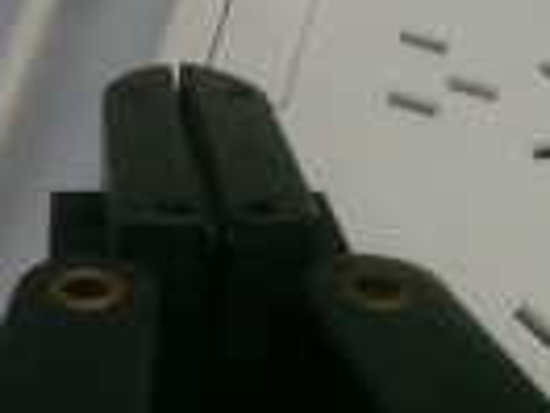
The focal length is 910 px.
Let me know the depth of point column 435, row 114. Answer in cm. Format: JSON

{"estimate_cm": 15.4}

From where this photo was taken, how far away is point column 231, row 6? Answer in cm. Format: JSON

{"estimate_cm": 15.4}

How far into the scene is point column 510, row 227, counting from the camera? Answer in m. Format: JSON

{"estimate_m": 0.149}

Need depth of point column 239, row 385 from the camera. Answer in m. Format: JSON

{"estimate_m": 0.082}

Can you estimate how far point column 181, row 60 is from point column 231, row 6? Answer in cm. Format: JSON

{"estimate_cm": 1.4}

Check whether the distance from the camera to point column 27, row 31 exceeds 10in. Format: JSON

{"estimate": false}

